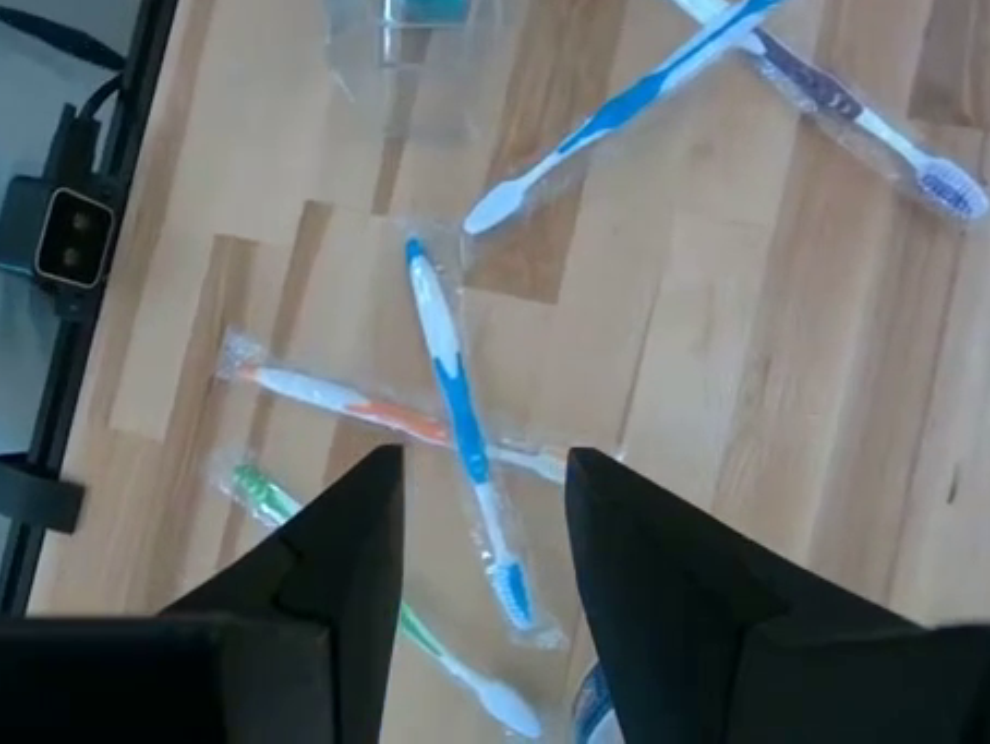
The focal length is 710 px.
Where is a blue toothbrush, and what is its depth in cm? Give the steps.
Position in the image: (435, 317)
Edge pixels: (412, 238), (522, 629)
Apparent size = √((522 - 412)² + (629 - 238)²) = 406 px
Physical size ≈ 18.9 cm
Distance from the camera = focal length · physical size / apparent size = 710 · 18.9 / 406 = 33.1 cm
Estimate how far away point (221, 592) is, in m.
0.063
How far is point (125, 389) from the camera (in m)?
0.370
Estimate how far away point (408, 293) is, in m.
0.347
